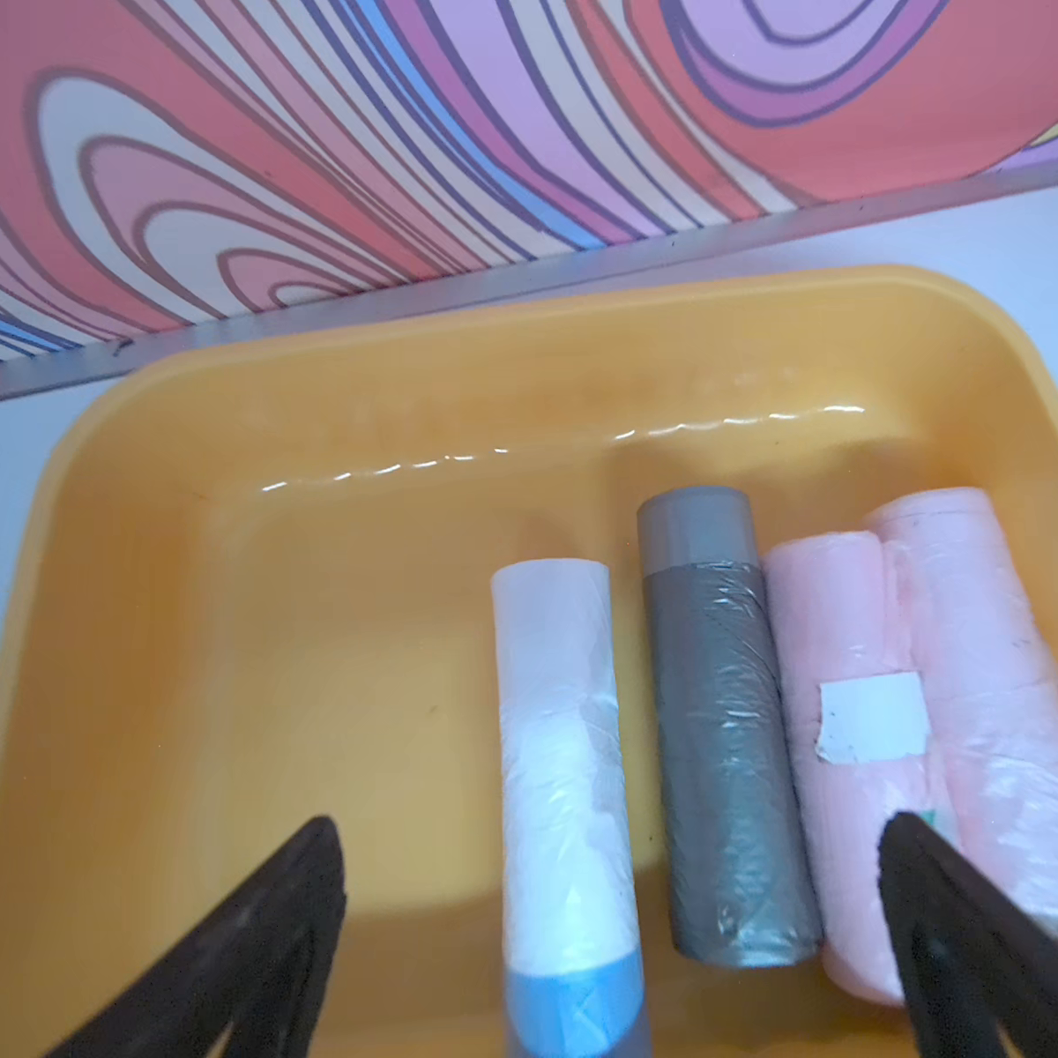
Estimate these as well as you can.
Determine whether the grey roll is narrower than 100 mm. Yes
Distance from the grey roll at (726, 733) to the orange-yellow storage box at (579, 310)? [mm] Looks like 151 mm.
